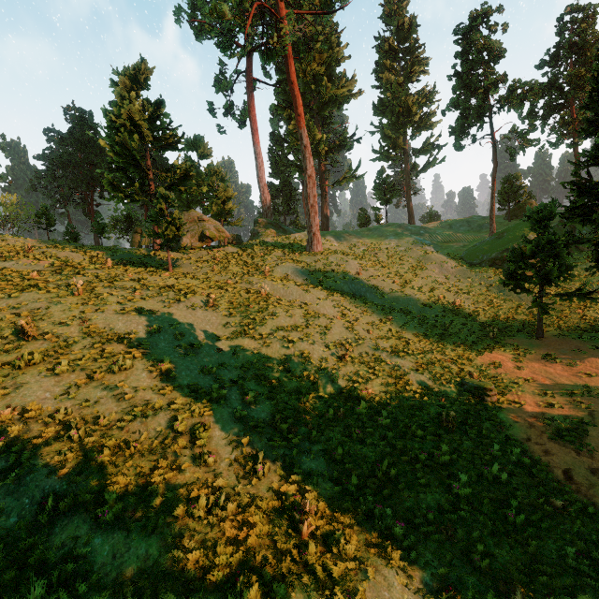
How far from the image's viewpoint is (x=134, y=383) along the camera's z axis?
9.93 metres

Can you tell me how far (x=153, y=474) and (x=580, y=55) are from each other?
55.9 m

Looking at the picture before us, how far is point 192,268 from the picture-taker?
79.6ft

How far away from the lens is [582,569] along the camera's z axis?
6703 mm

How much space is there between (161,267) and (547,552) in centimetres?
2536

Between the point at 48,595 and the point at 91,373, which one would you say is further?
the point at 91,373

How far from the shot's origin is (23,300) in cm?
1324

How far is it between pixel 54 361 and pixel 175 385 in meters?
4.00

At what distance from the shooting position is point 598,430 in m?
11.9

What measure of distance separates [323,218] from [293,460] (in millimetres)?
49328

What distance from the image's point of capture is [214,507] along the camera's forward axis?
6.60 metres

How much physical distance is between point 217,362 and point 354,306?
11.9 meters

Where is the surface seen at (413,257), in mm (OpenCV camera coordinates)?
(12601, -4615, 33188)

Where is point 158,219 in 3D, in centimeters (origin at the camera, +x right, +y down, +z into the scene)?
(-1032, -586, 2194)

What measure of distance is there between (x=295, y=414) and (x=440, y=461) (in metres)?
5.07

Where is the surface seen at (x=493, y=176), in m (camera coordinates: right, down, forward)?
(22.59, -14.32, 34.84)

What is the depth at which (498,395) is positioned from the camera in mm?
14711

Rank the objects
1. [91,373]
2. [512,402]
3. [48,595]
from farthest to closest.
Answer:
1. [512,402]
2. [91,373]
3. [48,595]

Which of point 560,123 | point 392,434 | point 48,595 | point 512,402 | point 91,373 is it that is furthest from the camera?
point 560,123

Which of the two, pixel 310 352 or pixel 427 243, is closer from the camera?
pixel 310 352

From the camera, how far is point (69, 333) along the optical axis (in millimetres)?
11609

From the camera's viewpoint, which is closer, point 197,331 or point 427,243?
point 197,331

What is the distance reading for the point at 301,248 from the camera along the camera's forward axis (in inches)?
1296
